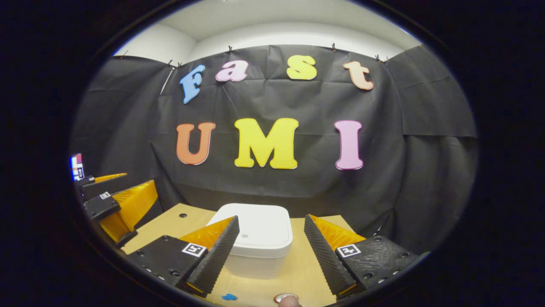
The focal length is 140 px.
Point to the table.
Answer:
(298, 273)

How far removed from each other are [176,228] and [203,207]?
28.8 cm

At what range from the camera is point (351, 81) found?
61.6 cm

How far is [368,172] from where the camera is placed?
2.122 ft

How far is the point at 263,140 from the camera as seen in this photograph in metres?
0.715

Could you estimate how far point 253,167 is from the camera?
2.386ft

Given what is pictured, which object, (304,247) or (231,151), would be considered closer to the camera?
(304,247)

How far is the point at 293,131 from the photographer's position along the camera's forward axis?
0.700 m

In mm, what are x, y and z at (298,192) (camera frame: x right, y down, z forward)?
(136, 210, 706)

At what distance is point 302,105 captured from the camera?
2.274ft

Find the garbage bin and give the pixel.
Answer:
[255,243]

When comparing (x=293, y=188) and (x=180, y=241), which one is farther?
(x=293, y=188)

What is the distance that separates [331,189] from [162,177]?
1149 mm

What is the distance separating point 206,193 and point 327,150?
76.1 cm

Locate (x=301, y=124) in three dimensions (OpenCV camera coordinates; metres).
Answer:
(0.150, -0.203, 0.696)

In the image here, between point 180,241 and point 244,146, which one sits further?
point 244,146

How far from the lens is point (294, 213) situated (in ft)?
2.409

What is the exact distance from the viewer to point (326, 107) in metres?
0.672

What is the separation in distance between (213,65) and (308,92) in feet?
2.416
